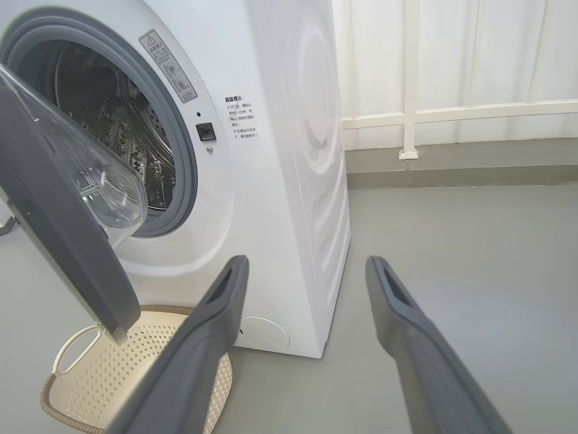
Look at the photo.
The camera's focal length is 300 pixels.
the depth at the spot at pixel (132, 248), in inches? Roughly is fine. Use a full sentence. Measured from the camera, the spot at pixel (132, 248) is 22 inches away.
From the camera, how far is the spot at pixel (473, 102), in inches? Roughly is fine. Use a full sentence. Seen from the camera, the spot at pixel (473, 102) lies at a depth of 40 inches.
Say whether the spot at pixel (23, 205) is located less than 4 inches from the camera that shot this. No
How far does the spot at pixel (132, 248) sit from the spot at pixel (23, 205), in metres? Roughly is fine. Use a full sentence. The straight-line distance between the spot at pixel (23, 205) and the spot at pixel (132, 248) is 0.37 metres.
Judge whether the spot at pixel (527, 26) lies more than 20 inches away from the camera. Yes
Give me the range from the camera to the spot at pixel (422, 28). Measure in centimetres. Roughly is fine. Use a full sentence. The camera is separated from the spot at pixel (422, 28) by 95 centimetres.
